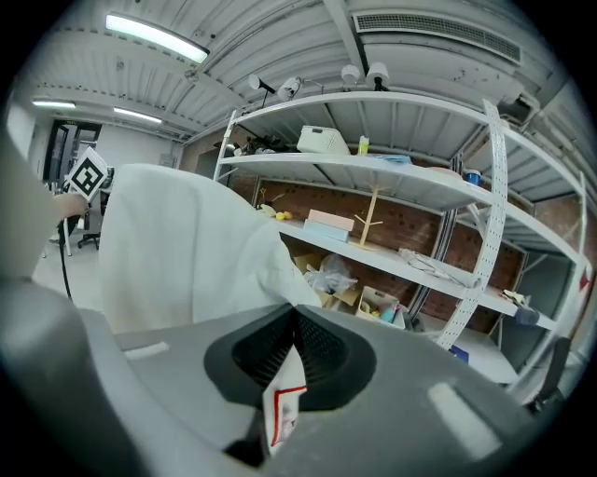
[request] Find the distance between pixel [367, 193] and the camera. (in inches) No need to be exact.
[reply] Approximately 43 in.
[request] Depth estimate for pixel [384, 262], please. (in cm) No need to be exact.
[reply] Around 53 cm.
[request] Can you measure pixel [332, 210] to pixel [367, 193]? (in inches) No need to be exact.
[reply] Approximately 14 in.
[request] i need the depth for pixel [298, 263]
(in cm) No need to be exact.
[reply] That's 83 cm.
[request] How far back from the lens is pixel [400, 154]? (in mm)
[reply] Depth: 916 mm.
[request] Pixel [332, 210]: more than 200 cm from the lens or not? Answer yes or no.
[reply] no
